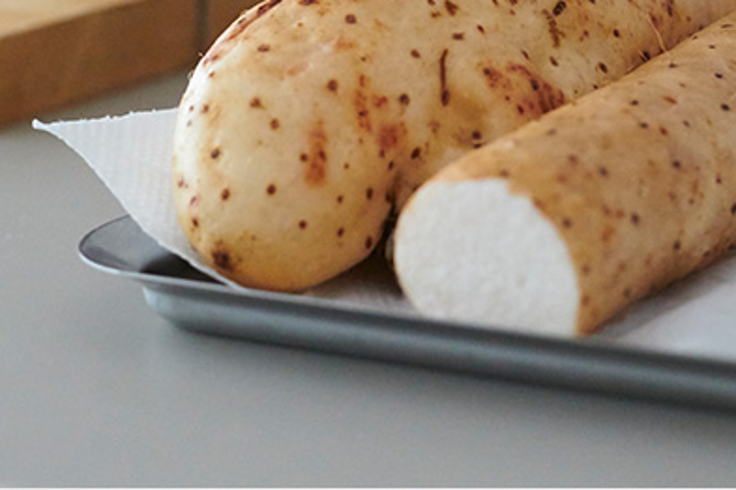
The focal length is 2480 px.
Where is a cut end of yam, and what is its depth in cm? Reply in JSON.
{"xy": [485, 259], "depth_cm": 76.0}
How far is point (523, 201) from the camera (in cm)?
75.6
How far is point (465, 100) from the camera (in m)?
0.806
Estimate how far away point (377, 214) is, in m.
0.797
